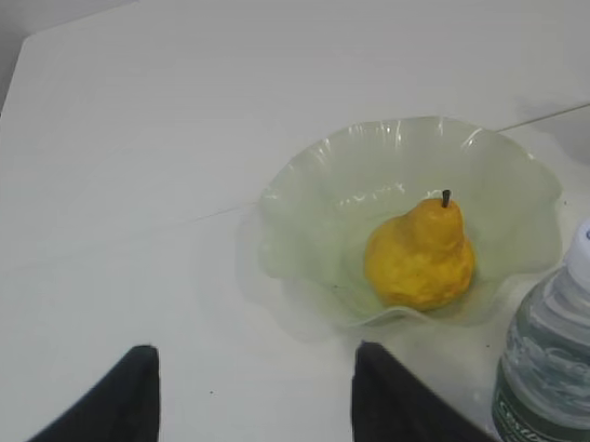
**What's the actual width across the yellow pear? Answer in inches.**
2.7

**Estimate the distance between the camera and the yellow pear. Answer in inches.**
13.8

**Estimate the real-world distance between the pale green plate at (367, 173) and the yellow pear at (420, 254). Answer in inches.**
5.6

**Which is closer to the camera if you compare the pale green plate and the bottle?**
bottle

